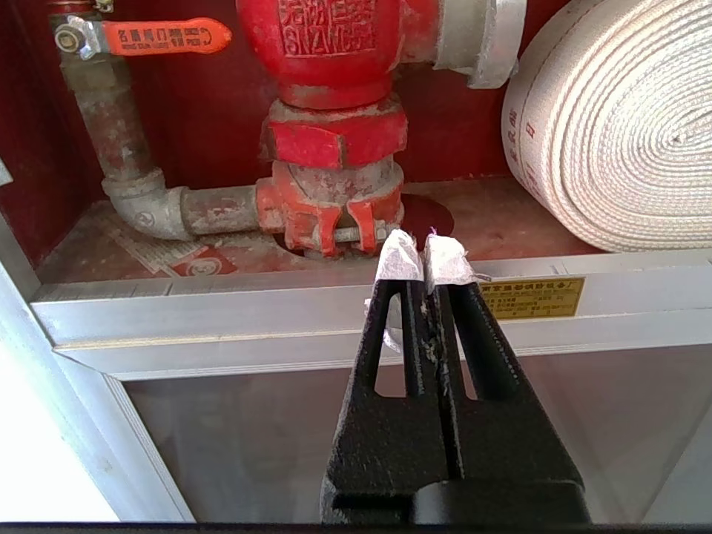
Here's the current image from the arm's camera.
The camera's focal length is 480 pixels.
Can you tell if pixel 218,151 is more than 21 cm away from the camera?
yes
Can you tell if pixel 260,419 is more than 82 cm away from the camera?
no
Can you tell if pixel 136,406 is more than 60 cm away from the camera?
no
